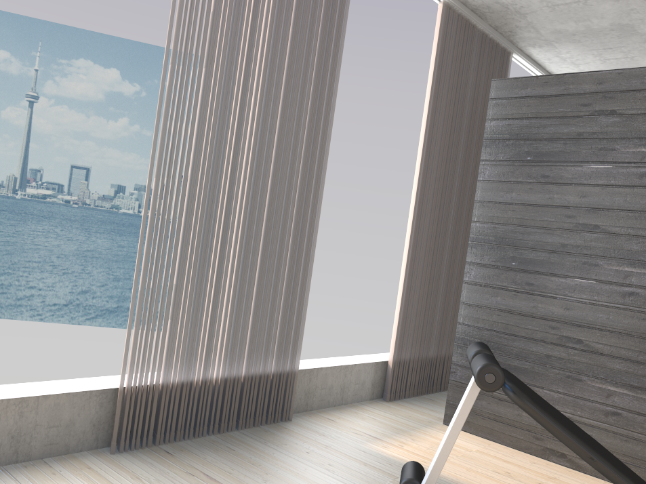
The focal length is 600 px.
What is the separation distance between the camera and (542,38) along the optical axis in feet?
15.1

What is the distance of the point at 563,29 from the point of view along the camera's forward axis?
14.3 feet

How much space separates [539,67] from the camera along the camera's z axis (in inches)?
204

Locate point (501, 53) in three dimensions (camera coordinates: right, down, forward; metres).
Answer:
(1.40, -1.48, 4.74)

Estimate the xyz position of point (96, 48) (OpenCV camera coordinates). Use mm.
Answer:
(-11309, -9664, 29981)

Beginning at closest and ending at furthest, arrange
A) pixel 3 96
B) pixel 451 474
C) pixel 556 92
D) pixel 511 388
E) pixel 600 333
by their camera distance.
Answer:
pixel 511 388 → pixel 451 474 → pixel 600 333 → pixel 556 92 → pixel 3 96

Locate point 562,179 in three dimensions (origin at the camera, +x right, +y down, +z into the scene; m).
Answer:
(1.33, -0.35, 3.37)

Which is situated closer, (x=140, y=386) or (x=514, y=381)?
(x=514, y=381)

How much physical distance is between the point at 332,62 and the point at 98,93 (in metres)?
29.8

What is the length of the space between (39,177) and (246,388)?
29.9 meters

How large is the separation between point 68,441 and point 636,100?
3177mm

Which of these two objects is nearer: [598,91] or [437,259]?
[598,91]

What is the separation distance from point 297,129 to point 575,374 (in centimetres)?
197

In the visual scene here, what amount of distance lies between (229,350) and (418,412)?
153 cm

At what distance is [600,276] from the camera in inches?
126

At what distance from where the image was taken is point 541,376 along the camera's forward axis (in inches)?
132

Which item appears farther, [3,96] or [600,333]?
[3,96]

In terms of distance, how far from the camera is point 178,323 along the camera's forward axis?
2709 millimetres

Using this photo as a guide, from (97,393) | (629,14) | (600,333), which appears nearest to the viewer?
(97,393)

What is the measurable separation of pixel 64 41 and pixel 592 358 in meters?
31.7

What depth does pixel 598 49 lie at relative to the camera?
4.65 meters

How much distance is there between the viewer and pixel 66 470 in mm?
2314

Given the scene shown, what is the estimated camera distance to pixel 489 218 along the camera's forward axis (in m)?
3.63
